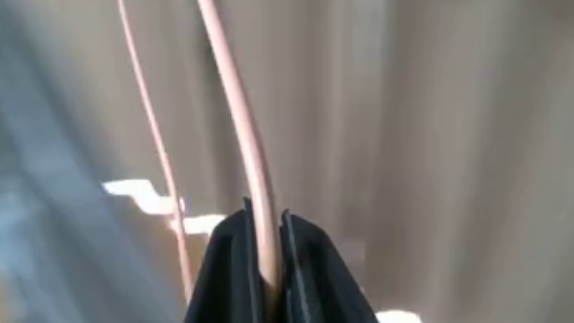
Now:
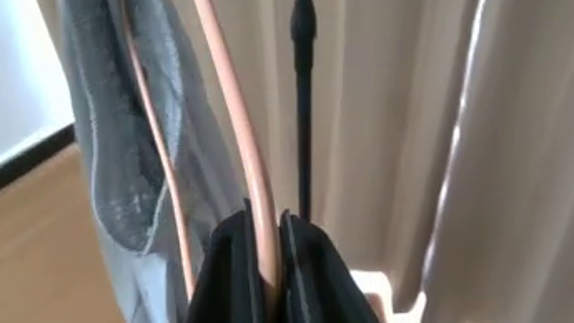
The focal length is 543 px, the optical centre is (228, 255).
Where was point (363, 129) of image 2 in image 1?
[283, 130]
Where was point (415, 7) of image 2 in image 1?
[313, 20]
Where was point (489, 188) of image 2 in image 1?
[395, 178]
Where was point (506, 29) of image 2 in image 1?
[387, 36]
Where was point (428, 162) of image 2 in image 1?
[342, 158]
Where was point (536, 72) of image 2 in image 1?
[418, 73]
